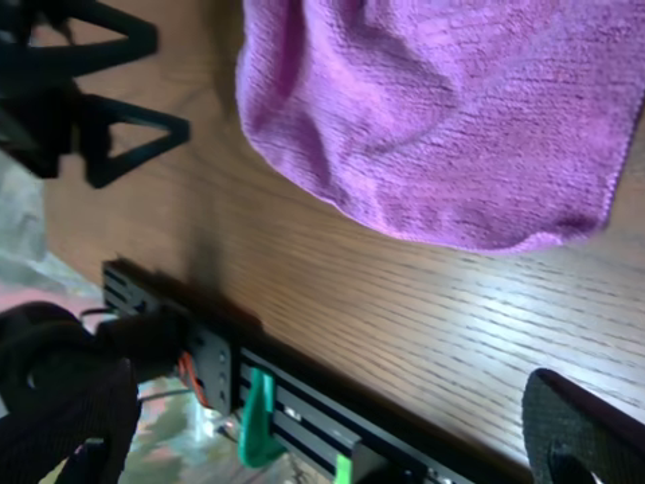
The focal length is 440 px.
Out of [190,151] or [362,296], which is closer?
[362,296]

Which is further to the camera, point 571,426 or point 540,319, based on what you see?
point 540,319

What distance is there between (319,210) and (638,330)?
0.19 m

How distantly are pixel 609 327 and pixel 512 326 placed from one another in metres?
0.04

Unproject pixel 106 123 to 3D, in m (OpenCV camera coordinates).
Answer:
(-0.151, -0.083, 0.305)

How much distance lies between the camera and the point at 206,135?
386 millimetres

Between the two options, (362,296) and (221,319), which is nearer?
(362,296)

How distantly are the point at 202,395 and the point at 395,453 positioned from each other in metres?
0.20

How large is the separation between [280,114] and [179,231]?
0.681ft

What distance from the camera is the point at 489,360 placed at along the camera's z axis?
8.76 inches

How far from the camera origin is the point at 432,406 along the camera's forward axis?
25.1 cm

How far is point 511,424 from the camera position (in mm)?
218

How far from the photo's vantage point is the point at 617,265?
17.8 centimetres

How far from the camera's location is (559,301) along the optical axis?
196mm

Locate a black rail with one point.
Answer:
(292,402)

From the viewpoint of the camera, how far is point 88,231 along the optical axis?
2.114 feet

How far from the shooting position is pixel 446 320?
0.780 ft

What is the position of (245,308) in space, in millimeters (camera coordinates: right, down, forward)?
(-66, 57, 373)
